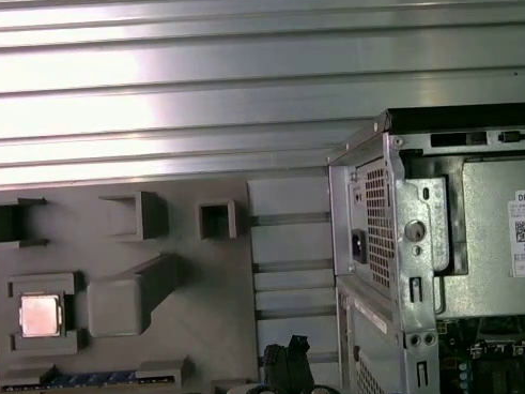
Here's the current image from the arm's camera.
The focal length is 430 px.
Give your best guess for how wide the cpu is. -> 3.4 centimeters
